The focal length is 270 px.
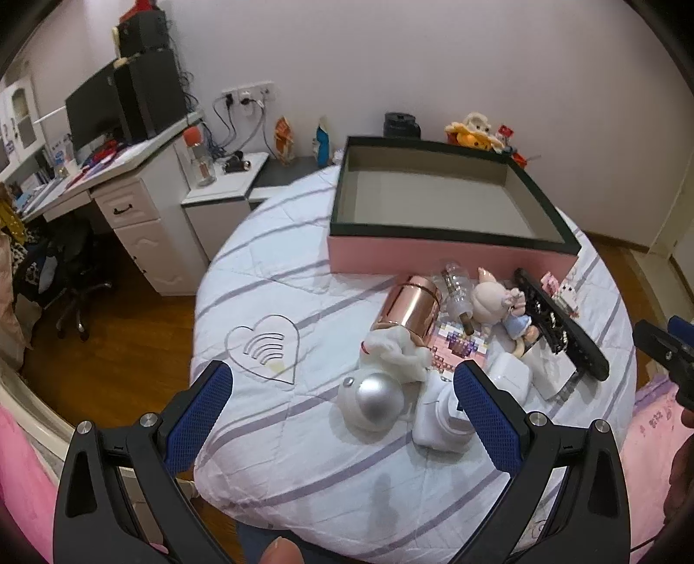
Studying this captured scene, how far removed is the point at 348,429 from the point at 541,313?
19.2 centimetres

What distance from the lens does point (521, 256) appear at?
22.6 cm

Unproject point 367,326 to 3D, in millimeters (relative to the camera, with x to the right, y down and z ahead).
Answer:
(23, 36, 227)

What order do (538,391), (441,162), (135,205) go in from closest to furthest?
(538,391), (441,162), (135,205)

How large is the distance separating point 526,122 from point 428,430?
4.778 feet

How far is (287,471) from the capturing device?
0.15 m

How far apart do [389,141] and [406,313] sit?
1.007 ft

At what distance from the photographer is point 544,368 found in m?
0.17

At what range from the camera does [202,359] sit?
0.21 m

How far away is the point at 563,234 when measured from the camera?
23.6 cm

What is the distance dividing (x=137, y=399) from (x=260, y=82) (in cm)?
147.1

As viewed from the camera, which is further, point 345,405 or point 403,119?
point 403,119

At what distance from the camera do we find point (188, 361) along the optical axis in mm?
963

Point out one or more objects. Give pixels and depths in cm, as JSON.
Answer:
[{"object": "round table", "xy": [269, 456], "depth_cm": 15.9}]

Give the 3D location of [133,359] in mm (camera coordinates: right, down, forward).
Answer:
(-981, 352, 953)

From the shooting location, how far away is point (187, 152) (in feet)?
2.81

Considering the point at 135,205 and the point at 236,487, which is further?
the point at 135,205

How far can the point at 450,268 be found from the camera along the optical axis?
22.6 centimetres
